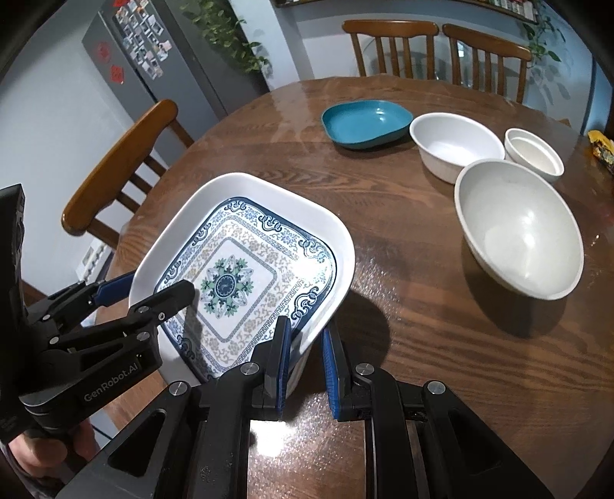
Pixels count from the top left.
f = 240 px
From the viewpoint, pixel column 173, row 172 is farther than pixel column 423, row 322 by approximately 261 mm.
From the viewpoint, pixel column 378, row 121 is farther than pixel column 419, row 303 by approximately 133 mm.
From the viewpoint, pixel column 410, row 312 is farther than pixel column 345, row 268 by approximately 60 mm.
